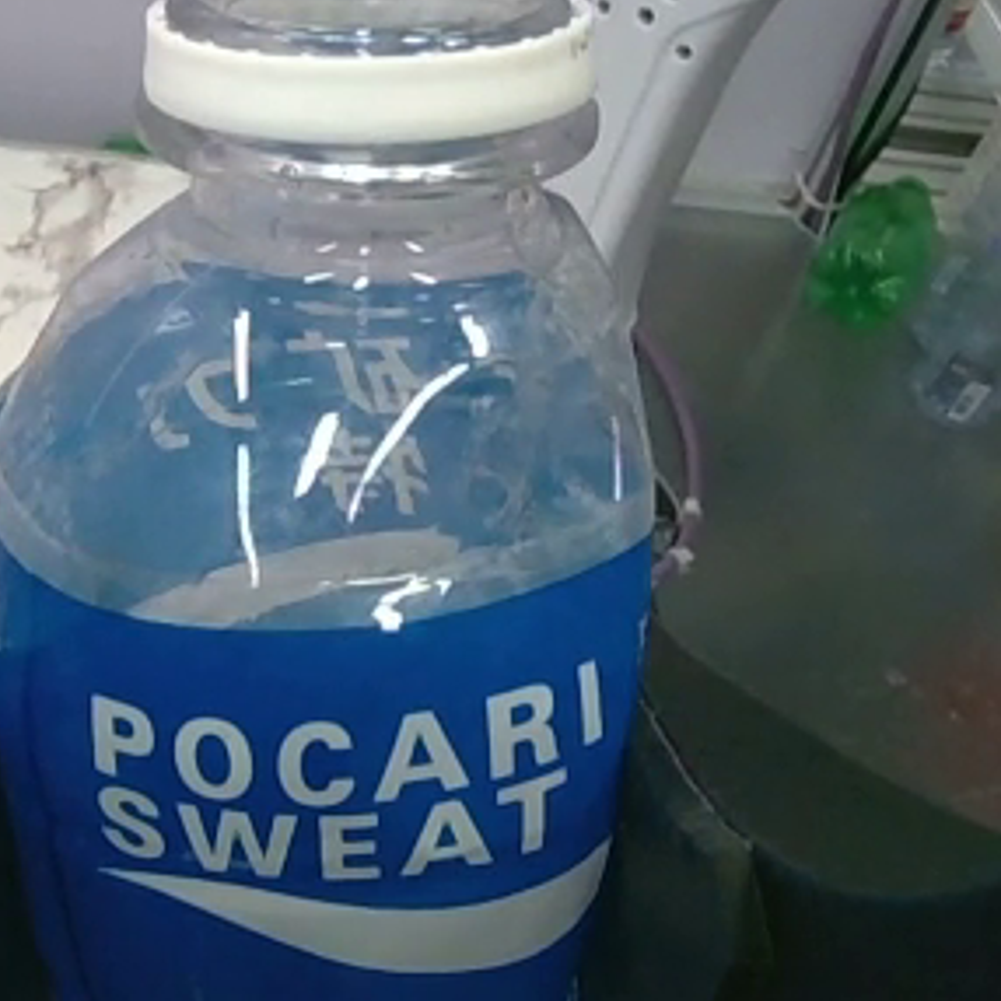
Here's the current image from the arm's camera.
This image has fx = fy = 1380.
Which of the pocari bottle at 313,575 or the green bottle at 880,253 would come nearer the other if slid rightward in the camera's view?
the pocari bottle
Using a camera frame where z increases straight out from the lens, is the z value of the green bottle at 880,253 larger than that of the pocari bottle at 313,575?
yes
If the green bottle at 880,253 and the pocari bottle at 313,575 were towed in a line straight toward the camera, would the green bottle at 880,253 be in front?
no
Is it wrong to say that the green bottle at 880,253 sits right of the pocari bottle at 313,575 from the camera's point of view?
no
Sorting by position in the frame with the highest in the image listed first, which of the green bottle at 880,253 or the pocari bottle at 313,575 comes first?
the green bottle
